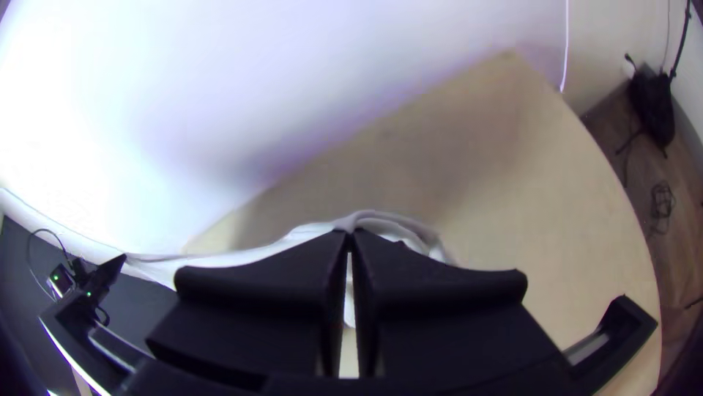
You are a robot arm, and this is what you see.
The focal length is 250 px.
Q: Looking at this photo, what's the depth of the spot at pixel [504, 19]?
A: 38.4 centimeters
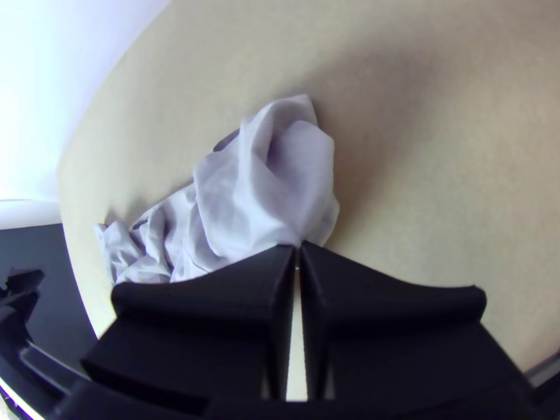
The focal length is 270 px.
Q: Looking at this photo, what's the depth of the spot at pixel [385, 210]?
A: 20.3 centimeters
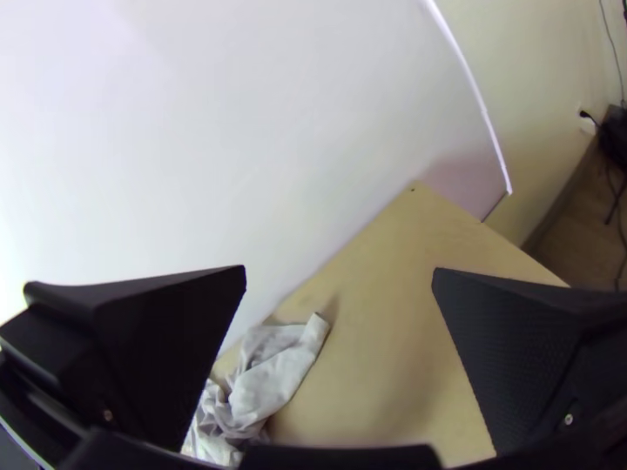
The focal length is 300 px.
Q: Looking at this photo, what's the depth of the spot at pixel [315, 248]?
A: 62.0 centimeters
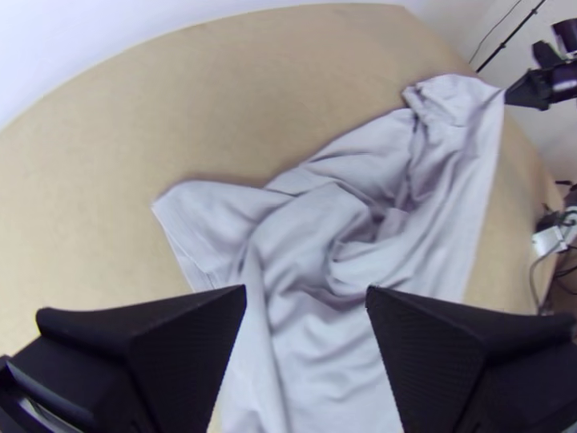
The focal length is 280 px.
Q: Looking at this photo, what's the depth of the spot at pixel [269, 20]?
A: 40.4 centimeters
